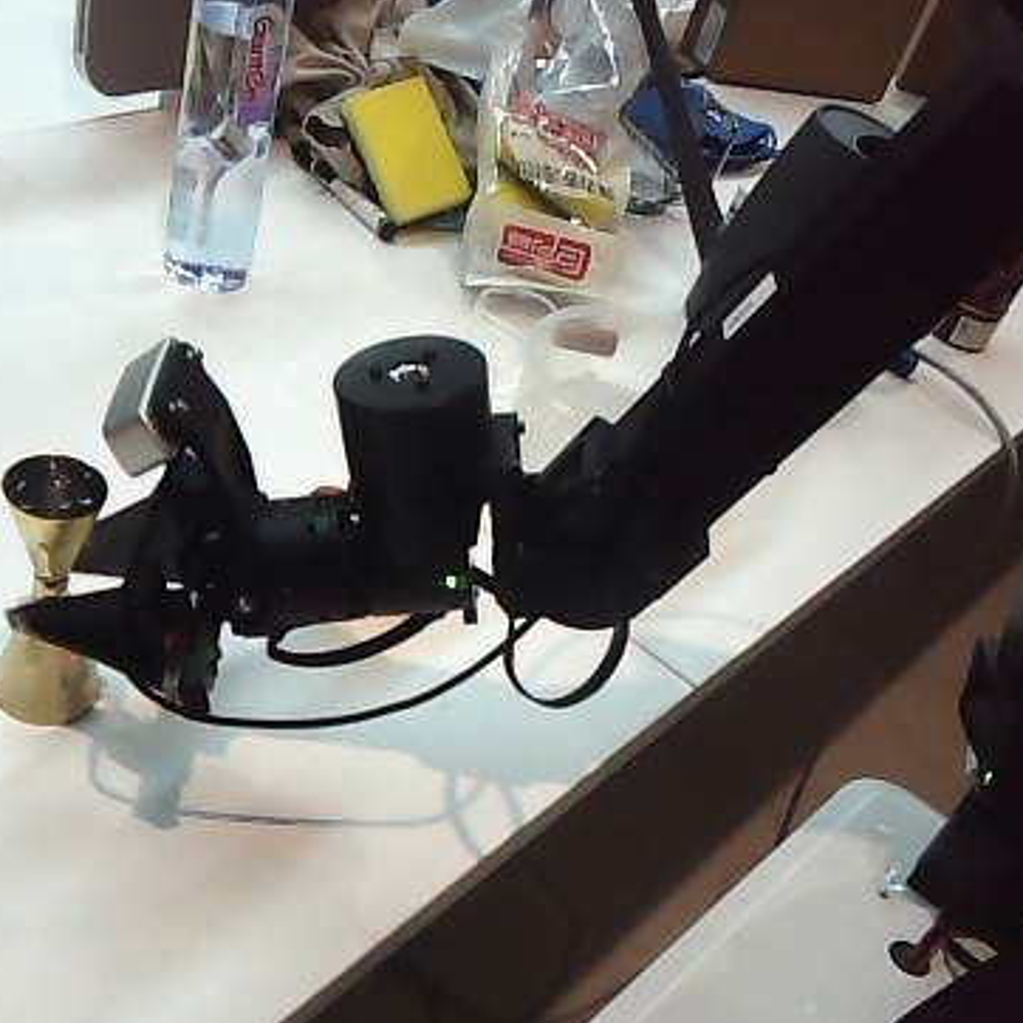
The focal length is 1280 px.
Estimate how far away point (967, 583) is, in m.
2.146
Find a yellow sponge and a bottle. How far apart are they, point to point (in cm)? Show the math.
Yellow sponge: at (408, 142), depth ≈ 102.2 cm
Bottle: at (221, 125), depth ≈ 83.4 cm
Difference across the image ≈ 14.1 cm
Depth difference = 102.2 - 83.4 = 18.8 cm
Total distance = sqrt(difference across the image^2 + depth difference^2) = sqrt(14.1^2 + 18.8^2) = 23.5 cm
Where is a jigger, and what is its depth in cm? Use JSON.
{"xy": [49, 589], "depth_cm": 56.7}
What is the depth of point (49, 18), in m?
1.199
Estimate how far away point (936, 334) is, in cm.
110.8
